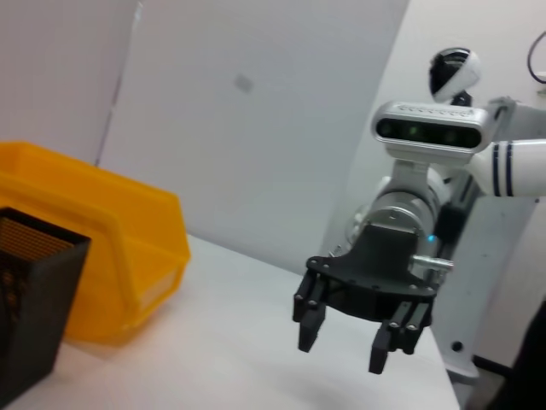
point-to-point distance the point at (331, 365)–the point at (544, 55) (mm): 2467
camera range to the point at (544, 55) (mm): 2487
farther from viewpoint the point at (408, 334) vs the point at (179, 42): point at (179, 42)
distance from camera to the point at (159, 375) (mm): 433
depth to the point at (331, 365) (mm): 554
